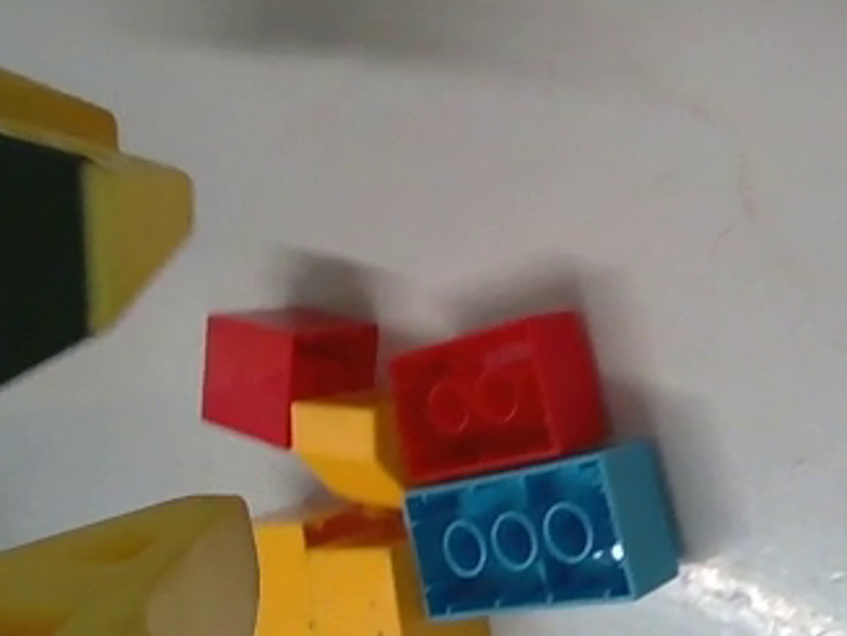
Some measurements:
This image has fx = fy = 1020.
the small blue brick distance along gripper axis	10.1cm
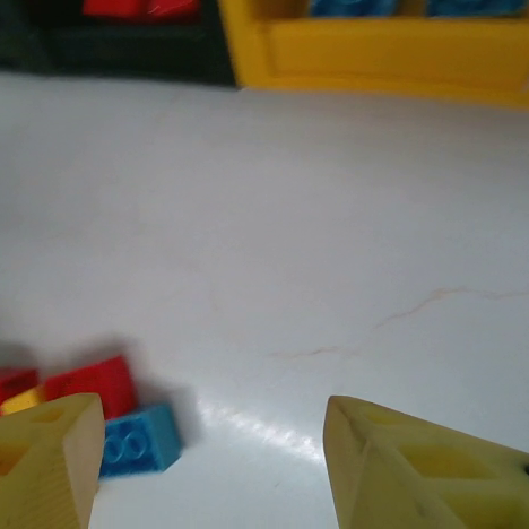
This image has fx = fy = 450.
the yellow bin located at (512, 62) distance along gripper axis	8.5cm
